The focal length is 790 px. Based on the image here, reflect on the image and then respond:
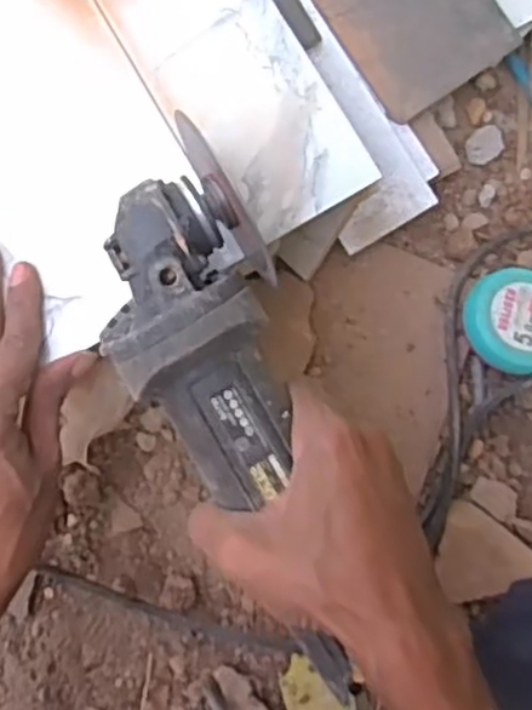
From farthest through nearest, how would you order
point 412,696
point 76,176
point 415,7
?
point 415,7 > point 76,176 > point 412,696

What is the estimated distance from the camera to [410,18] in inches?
19.68

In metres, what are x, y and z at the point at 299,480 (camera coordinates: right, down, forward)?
(0.015, 0.054, 0.380)

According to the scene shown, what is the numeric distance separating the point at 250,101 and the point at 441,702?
305mm

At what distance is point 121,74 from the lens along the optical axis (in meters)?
0.439

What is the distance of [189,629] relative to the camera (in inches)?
21.21

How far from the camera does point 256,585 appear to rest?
1.215 ft

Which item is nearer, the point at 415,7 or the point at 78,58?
the point at 78,58

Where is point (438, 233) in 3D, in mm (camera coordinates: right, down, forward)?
(120, -87, 549)

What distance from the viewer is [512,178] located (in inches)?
21.72

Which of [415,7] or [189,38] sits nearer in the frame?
[189,38]

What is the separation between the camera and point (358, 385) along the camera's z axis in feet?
1.777

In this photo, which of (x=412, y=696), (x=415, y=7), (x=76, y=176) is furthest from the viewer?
(x=415, y=7)

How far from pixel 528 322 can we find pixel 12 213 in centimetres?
32.0

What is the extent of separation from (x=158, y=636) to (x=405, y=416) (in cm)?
20.9

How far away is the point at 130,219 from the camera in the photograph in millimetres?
369

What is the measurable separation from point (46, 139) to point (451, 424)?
306 millimetres

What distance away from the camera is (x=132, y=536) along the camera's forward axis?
0.536m

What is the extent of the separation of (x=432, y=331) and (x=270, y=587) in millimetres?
236

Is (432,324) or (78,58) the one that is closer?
(78,58)

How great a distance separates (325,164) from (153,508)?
0.246 meters

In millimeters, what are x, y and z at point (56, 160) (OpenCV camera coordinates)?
(-120, -112, 438)

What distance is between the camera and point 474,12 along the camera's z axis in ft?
1.626
